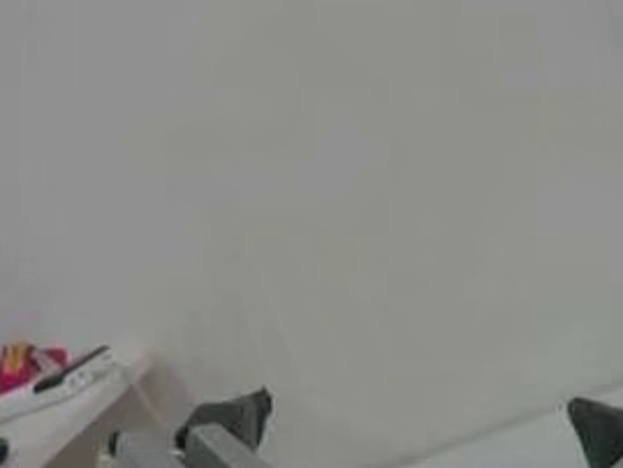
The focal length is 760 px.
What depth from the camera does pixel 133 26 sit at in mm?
749

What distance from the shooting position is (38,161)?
0.794m

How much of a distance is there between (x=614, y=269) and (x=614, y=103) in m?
0.155

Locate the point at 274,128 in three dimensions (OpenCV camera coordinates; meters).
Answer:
(-0.033, -0.101, 0.736)

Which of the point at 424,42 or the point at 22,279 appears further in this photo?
the point at 22,279

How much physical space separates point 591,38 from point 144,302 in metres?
0.503

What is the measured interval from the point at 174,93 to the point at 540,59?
0.348 meters

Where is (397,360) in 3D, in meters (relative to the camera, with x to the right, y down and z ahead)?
(0.086, 0.124, 0.749)

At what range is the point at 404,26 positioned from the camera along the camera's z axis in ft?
2.276

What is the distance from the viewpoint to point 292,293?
2.492 feet

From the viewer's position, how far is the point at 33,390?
29.11 inches

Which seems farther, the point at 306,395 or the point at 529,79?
the point at 306,395

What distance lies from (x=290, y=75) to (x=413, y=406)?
34.4cm

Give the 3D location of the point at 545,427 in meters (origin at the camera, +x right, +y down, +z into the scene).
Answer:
(0.220, 0.181, 0.696)

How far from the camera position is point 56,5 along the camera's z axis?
0.762 metres

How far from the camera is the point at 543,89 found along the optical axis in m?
0.677

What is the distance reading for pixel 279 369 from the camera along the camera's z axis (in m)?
0.776

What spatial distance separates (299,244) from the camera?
0.750 meters

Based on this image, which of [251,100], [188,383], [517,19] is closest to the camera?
[517,19]

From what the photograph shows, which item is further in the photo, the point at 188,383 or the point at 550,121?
the point at 188,383

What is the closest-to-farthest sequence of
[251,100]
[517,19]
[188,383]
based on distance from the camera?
[517,19] → [251,100] → [188,383]

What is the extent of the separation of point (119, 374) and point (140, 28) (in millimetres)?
328

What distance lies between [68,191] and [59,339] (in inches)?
6.12
